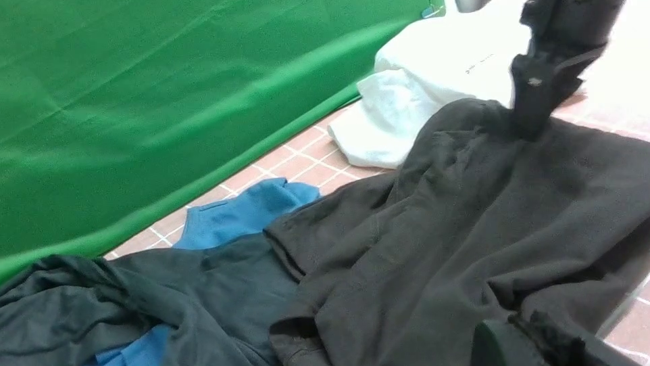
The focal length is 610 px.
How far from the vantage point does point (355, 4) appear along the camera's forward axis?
79.1cm

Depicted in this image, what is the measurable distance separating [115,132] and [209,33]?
0.482ft

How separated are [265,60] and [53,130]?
253 mm

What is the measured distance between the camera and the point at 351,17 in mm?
792

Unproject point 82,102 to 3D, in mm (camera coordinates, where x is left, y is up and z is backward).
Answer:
(239, 79, -597)

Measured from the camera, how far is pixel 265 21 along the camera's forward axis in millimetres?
706

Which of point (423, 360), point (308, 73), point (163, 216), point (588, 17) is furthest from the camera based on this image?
point (308, 73)

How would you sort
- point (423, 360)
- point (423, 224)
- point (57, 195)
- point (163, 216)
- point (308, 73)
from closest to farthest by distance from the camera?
point (423, 360), point (423, 224), point (57, 195), point (163, 216), point (308, 73)

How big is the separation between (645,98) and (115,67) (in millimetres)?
547

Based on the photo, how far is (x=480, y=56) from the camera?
695 millimetres

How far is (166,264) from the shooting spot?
21.39 inches

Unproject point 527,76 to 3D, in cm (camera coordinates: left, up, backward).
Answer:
(-16.6, 8.7, -51.9)

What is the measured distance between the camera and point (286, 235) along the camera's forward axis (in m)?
0.503

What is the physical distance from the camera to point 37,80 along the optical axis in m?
0.565

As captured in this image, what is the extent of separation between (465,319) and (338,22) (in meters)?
0.476

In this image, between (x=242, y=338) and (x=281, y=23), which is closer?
(x=242, y=338)

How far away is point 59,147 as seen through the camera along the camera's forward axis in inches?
23.37

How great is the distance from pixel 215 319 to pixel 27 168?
26.3 cm

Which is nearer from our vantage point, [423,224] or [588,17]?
[588,17]

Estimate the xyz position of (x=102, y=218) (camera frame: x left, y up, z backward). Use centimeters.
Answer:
(23.8, -3.7, -64.2)

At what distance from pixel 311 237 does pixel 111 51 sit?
27.9 centimetres

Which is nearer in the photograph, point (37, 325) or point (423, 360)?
point (423, 360)

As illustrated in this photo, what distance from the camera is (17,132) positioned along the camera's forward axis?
56.6 centimetres
